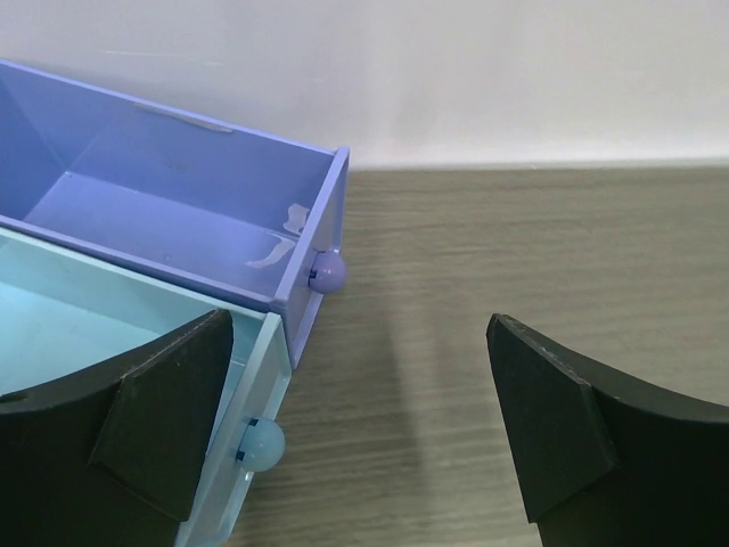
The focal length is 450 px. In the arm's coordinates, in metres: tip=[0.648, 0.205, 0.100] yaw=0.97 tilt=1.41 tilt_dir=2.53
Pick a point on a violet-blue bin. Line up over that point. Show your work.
Violet-blue bin: at (213, 207)
Going straight down, the gripper lands at: (349, 388)
Gap right in the image: about -0.076 m
Gap up in the image: about 0.092 m
Image right, in the arm's axes = (cos(yaw), sin(yaw)) = (cos(0.97), sin(0.97)) = (0.565, 0.825)
Image up, in the arm's axes = (-sin(yaw), cos(yaw)) = (-0.825, 0.565)
Move = gap right * image right + gap up * image up = -0.076 * (0.565, 0.825) + 0.092 * (-0.825, 0.565) = (-0.119, -0.011) m
Target = tip + move = (0.648, 0.205) + (-0.119, -0.011) = (0.529, 0.194) m
Distance to move = sqrt((-0.119)^2 + (-0.011)^2) = 0.120 m
Lined up to begin with (within 0.02 m)? 0.120 >= 0.02, so no
